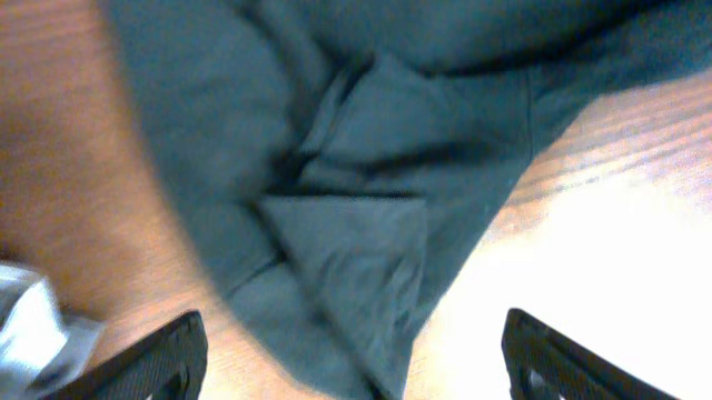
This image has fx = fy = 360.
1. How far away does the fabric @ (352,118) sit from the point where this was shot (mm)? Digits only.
200
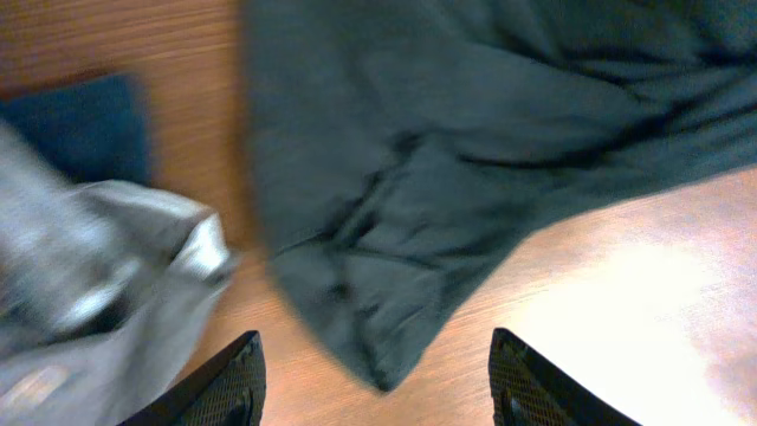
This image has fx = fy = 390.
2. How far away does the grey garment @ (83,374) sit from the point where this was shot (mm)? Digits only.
173
